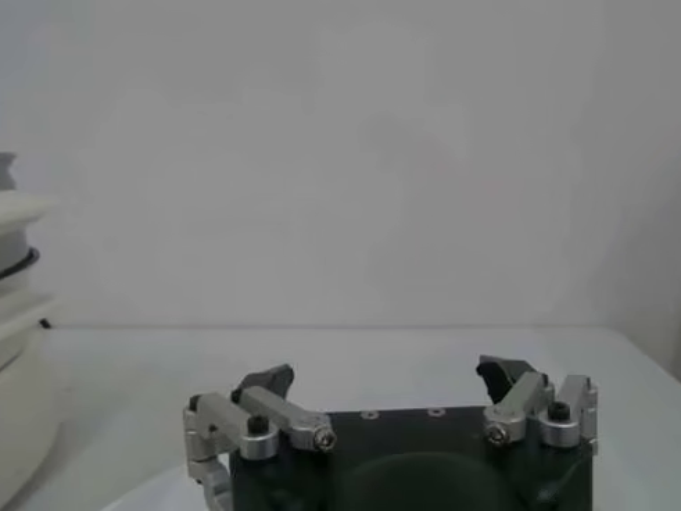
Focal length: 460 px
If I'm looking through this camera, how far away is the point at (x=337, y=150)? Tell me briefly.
It's 0.535 metres away.
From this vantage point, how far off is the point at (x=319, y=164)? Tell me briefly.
Around 0.541 metres.
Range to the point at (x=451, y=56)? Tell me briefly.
Roughly 0.496 metres.
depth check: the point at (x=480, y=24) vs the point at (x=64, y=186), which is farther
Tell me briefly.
That would be the point at (x=64, y=186).
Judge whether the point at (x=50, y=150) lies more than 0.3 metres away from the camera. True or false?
true
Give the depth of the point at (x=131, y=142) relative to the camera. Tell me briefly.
Estimated at 0.560 metres.
